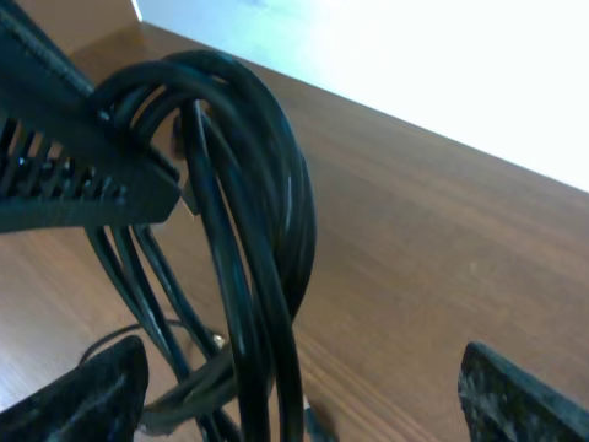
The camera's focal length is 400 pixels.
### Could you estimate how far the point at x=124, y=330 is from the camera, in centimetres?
44.2 cm

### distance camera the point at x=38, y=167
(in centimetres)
10.5 cm

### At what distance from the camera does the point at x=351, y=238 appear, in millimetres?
498 mm

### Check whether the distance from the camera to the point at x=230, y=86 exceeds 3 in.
Yes

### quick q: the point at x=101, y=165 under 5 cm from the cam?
No

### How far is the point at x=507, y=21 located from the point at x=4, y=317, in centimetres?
67.4 cm

